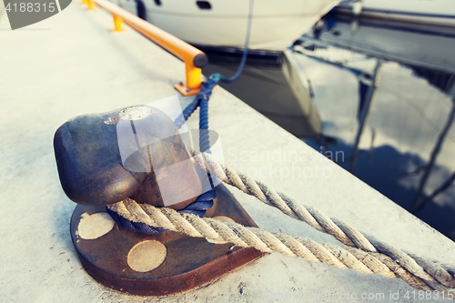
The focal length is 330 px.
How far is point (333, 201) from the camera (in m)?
0.87
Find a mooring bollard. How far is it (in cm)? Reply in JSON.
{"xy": [143, 180], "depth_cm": 61.1}
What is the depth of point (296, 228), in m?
0.79
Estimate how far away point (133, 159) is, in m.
0.59
